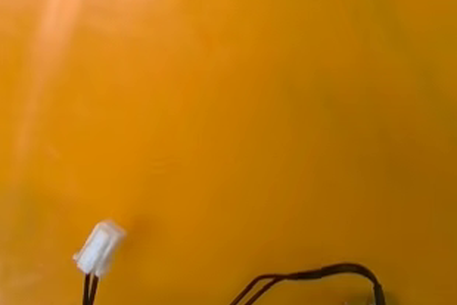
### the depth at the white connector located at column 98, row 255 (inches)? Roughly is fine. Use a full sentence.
The white connector located at column 98, row 255 lies at roughly 4 inches from the camera.

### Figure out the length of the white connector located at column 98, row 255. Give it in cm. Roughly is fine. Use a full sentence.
The estimate for the length of the white connector located at column 98, row 255 is 1 centimeter.

